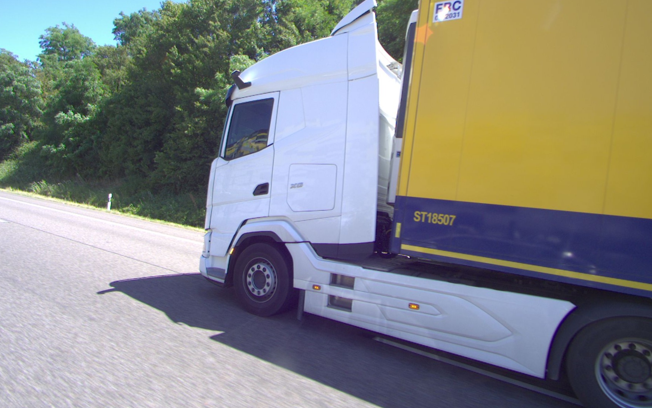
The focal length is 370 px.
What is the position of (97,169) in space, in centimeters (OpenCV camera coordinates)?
(-1972, -284, 3133)

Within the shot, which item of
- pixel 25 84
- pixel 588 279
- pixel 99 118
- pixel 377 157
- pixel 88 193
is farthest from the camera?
pixel 25 84

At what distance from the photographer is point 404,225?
4125mm

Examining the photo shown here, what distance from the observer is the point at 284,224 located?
4.92 meters

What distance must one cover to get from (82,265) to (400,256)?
599cm

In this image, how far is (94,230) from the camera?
476 inches

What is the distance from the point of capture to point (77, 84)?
103ft

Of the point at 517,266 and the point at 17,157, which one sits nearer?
the point at 517,266

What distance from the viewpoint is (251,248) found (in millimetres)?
5192

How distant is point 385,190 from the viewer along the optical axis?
4.26 m

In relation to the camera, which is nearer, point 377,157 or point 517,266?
point 517,266

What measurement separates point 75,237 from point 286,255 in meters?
8.29

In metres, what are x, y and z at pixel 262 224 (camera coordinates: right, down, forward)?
(-0.88, 0.27, 5.11)

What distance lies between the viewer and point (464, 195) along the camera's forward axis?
4.04 m

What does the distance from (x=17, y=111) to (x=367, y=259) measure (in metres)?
52.9

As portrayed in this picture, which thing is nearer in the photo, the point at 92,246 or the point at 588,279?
the point at 588,279

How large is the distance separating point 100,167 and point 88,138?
3197 mm

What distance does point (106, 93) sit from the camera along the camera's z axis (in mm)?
33393

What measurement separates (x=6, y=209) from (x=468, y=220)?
18.6 meters

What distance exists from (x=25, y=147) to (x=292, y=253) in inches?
1959

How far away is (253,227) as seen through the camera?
17.2ft

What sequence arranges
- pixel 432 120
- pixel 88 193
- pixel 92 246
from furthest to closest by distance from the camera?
pixel 88 193, pixel 92 246, pixel 432 120

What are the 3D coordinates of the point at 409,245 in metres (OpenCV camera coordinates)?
(0.92, 0.43, 4.06)
